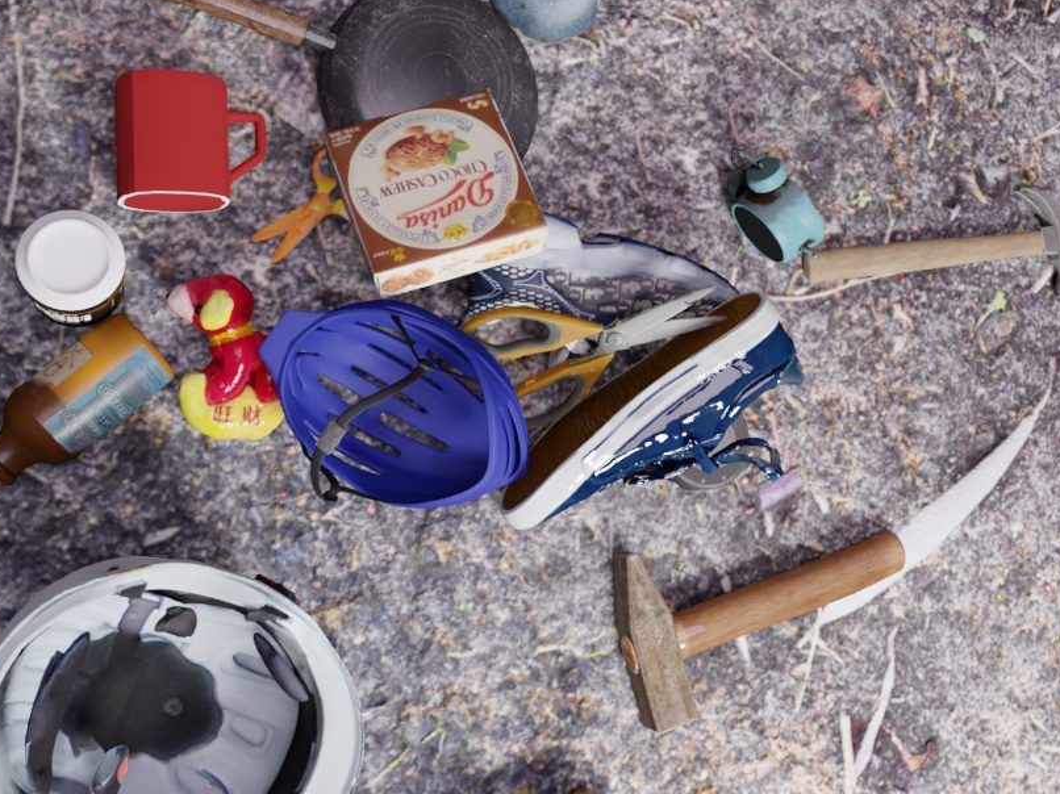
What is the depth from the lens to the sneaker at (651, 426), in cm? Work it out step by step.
Edges: (511, 526), (791, 340)
Real span across the line of sight ≈ 28.9 cm
Apparent span = sqrt((791 - 511)^2 + (526 - 340)^2) = 336 px
Focal length ≈ 1210 px
Distance = focal length * real span / apparent span = 1210 * 28.9 / 336 = 104.1 cm
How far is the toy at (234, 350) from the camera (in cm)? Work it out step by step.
Edges: (201, 277), (238, 438)
Real span across the line of sight ≈ 13.3 cm
Apparent span = sqrt((238 - 201)^2 + (438 - 277)^2) = 165 px
Distance = focal length * real span / apparent span = 1210 * 13.3 / 165 = 97.5 cm
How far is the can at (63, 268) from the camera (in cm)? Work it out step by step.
Edges: (71, 210), (72, 326)
Real span across the line of sight ≈ 8.7 cm
Apparent span = sqrt((72 - 71)^2 + (326 - 210)^2) = 116 px
Distance = focal length * real span / apparent span = 1210 * 8.7 / 116 = 90.8 cm
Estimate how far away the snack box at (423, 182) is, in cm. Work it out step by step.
Edges: (350, 220), (522, 165)
Real span across the line of sight ≈ 14.6 cm
Apparent span = sqrt((522 - 350)^2 + (220 - 165)^2) = 181 px
Distance = focal length * real span / apparent span = 1210 * 14.6 / 181 = 97.6 cm
